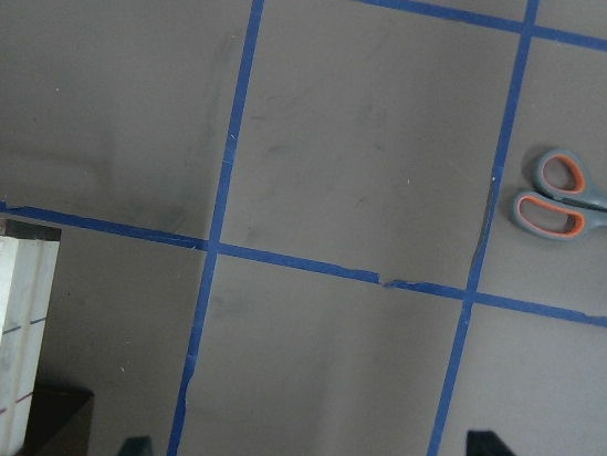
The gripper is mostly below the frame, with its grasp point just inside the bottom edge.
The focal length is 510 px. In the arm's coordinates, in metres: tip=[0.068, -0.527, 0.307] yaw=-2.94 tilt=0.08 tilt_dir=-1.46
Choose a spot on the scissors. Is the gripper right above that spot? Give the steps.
Scissors: at (588, 207)
Spot straight below the gripper: (282, 315)
Offset right in the image ≈ 0.273 m
Offset up in the image ≈ 0.089 m
Image right, in the arm's axes = (cos(yaw), sin(yaw)) = (cos(-2.94), sin(-2.94)) = (-0.980, -0.200)
Image up, in the arm's axes = (-sin(yaw), cos(yaw)) = (0.200, -0.980)
Move = offset right × image right + offset up × image up = 0.273 × (-0.980, -0.200) + 0.089 × (0.200, -0.980) = (-0.250, -0.142) m
Target = tip + move = (0.068, -0.527) + (-0.250, -0.142) = (-0.182, -0.669) m
Distance to move = √((-0.250)² + (-0.142)²) = 0.288 m
Lined up (within 0.02 m)? 0.288 ≥ 0.02, so no
